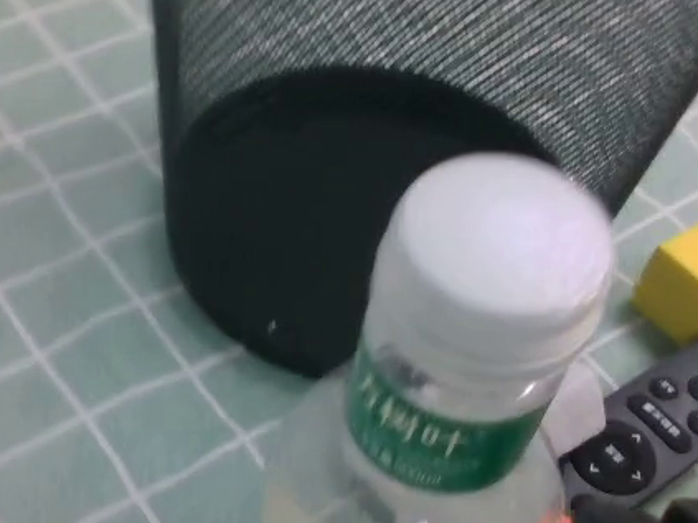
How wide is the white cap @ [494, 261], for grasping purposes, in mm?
38 mm.
